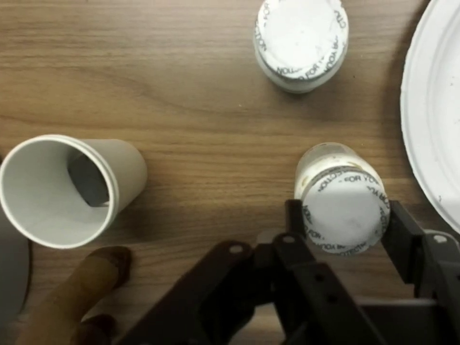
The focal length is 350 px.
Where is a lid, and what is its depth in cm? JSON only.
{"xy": [345, 202], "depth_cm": 15.4}
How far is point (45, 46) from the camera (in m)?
0.235
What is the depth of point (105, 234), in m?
0.260
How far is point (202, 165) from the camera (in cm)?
24.7
